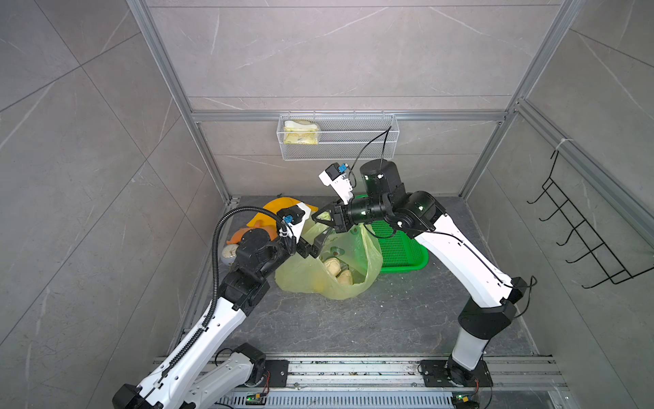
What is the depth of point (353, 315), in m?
0.868
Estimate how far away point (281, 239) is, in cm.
55.4
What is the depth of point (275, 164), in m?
1.124
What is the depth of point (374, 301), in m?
0.898
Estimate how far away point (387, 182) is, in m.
0.466
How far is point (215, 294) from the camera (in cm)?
47.0
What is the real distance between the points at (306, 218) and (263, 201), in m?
0.709
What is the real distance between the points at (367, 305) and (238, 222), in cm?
67.0
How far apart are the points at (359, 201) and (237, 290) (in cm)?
31.9
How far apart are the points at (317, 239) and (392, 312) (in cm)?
47.8
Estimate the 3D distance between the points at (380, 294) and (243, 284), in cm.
56.7
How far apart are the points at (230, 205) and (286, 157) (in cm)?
44.8
